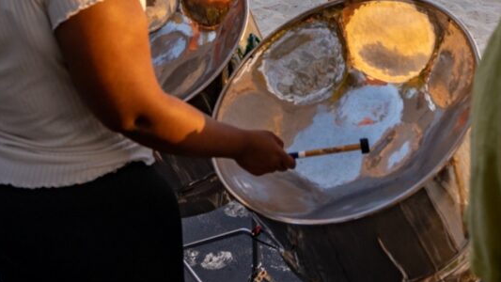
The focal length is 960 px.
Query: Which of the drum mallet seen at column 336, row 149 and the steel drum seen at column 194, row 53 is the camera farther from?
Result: The steel drum
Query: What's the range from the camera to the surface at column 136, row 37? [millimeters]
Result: About 1736 millimeters
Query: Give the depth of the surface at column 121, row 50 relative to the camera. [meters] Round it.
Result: About 1.72 meters
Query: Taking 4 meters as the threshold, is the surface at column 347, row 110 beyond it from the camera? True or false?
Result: False
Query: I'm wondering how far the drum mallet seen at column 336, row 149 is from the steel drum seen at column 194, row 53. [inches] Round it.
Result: About 20 inches
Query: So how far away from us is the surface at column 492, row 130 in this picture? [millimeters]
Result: About 1472 millimeters
